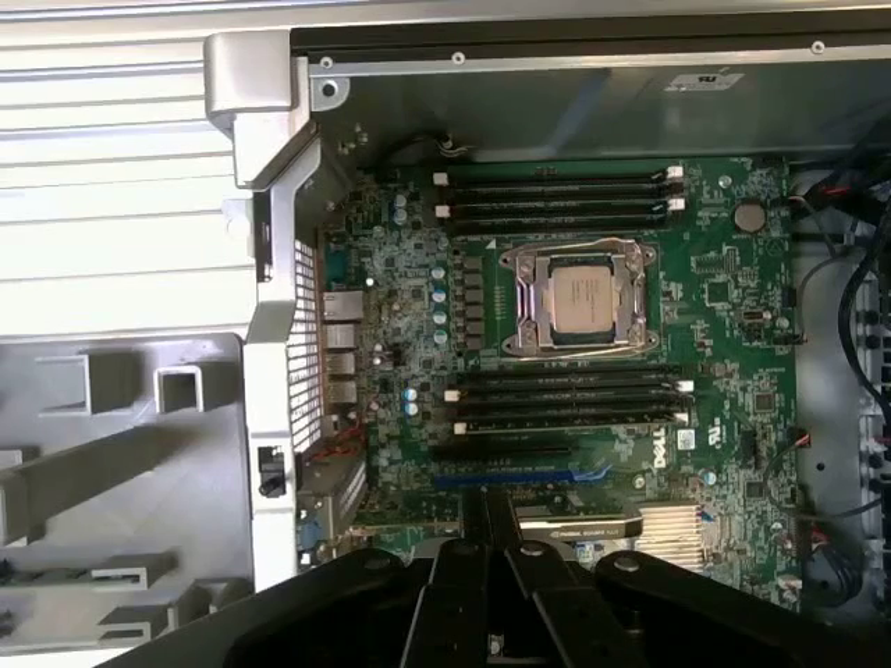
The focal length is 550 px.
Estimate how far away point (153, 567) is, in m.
0.36
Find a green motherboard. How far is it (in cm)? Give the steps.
Pixel: (629, 425)
Opposite edges: (355, 386), (794, 381)
Span in pixels = √((794 - 355)² + (386 - 381)²) = 439 px
Actual span ≈ 28.6 cm
Depth = focal length × actual span / span in pixels = 550 × 28.6 / 439 = 35.8 cm
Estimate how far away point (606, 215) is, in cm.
35.4
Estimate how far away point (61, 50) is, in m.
0.38
